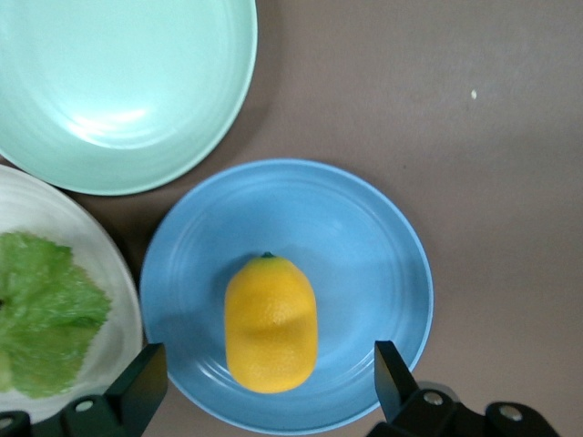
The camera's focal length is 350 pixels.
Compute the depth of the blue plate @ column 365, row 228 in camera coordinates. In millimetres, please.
Its depth is about 242 mm.
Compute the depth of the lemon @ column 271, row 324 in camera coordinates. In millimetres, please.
Its depth is about 200 mm.
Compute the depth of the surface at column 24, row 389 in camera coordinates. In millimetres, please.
Its depth is about 235 mm.
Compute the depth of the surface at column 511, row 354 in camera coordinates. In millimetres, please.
Its depth is about 265 mm.
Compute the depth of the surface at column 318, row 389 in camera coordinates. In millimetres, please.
Its depth is about 258 mm.
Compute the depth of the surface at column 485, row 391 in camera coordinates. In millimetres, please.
Its depth is about 271 mm.
